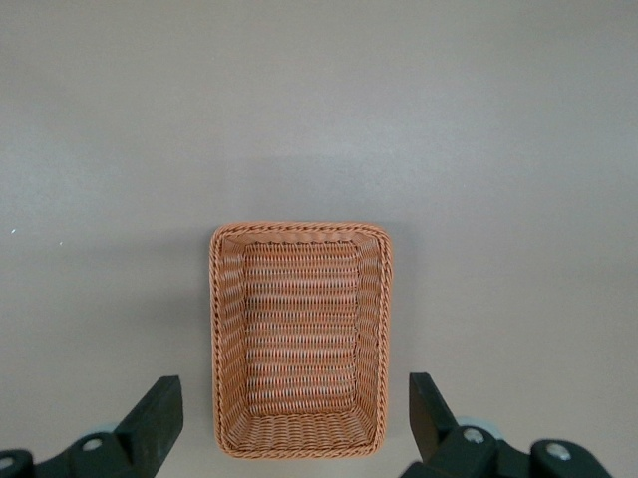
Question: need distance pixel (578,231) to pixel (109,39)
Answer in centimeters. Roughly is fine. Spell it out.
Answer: Seventy-three centimetres.

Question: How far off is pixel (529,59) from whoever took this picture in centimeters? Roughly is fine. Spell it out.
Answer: Fifty-four centimetres.

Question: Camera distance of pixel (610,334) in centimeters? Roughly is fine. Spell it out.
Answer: Sixty centimetres.

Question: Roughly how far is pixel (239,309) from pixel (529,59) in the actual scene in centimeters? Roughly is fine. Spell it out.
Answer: Fifty-five centimetres.

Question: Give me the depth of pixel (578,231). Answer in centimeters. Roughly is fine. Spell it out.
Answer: Fifty-eight centimetres.

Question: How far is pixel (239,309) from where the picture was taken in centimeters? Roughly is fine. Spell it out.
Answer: Fifty-six centimetres.

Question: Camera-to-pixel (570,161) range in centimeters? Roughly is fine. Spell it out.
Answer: Fifty-six centimetres.

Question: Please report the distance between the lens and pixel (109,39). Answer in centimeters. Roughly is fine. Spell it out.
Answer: Fifty-two centimetres.

